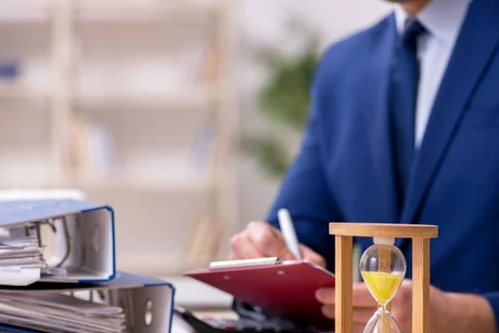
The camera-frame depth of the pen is 6 feet.
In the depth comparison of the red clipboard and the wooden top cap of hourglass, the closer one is the wooden top cap of hourglass.
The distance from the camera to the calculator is 6 feet.
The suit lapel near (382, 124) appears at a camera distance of 7 feet.
